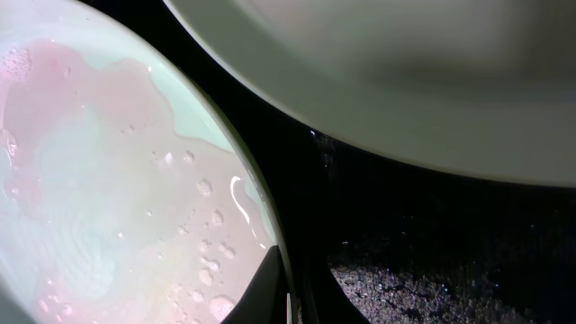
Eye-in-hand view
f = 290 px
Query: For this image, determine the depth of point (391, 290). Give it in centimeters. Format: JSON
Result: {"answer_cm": 9.4}
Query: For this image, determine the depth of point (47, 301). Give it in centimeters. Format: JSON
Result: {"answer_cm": 14.9}
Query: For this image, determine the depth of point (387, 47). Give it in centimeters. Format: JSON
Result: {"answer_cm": 7.6}
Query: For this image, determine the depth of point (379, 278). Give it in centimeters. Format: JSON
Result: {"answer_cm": 9.4}
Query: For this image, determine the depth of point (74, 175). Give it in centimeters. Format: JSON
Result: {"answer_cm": 12.5}
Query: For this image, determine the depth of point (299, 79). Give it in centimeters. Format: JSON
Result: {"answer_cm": 8.2}
